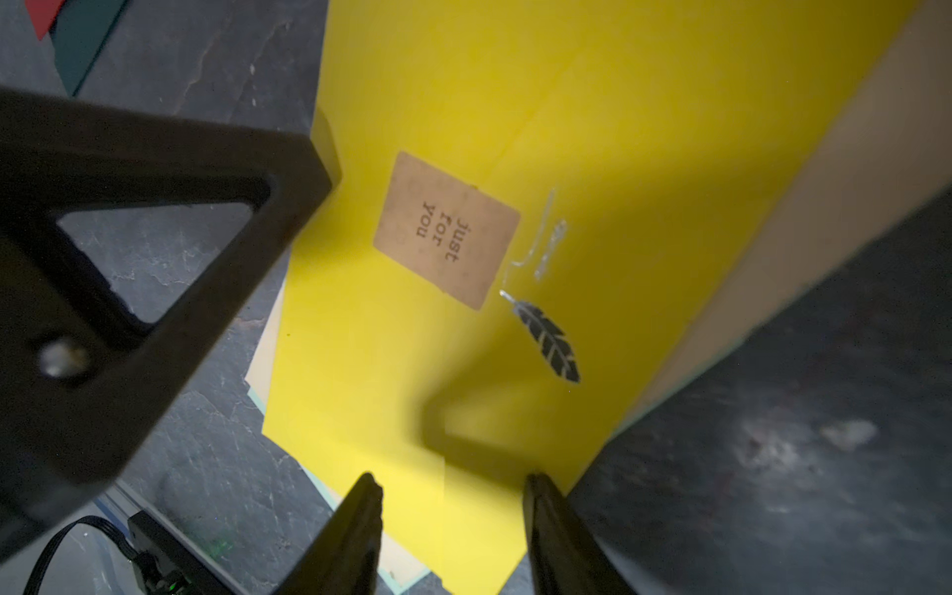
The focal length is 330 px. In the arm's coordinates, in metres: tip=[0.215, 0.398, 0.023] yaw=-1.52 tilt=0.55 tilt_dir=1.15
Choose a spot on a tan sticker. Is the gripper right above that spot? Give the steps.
Tan sticker: at (446, 228)
Where the gripper would land: (472, 471)
Error right in the image ~ -0.008 m
Error up in the image ~ 0.067 m
Image right, in the arm's axes = (cos(yaw), sin(yaw)) = (cos(-1.52), sin(-1.52)) = (0.051, -0.999)
Image up, in the arm's axes = (-sin(yaw), cos(yaw)) = (0.999, 0.051)
Move = error right * image right + error up * image up = -0.008 * (0.051, -0.999) + 0.067 * (0.999, 0.051) = (0.067, 0.011) m
Target = tip + move = (0.215, 0.398) + (0.067, 0.011) = (0.282, 0.409) m
Distance to move = sqrt(0.067**2 + 0.011**2) = 0.068 m
Lined up (within 0.02 m)? 0.068 >= 0.02, so no
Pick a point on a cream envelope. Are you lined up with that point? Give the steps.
Cream envelope: at (835, 195)
Where the gripper would land: (472, 471)
Error right in the image ~ 0.066 m
Error up in the image ~ 0.075 m
Image right, in the arm's axes = (cos(yaw), sin(yaw)) = (cos(-1.52), sin(-1.52)) = (0.051, -0.999)
Image up, in the arm's axes = (-sin(yaw), cos(yaw)) = (0.999, 0.051)
Move = error right * image right + error up * image up = 0.066 * (0.051, -0.999) + 0.075 * (0.999, 0.051) = (0.078, -0.062) m
Target = tip + move = (0.215, 0.398) + (0.078, -0.062) = (0.293, 0.336) m
Distance to move = sqrt(0.078**2 + (-0.062)**2) = 0.100 m
Lined up (within 0.02 m)? 0.100 >= 0.02, so no
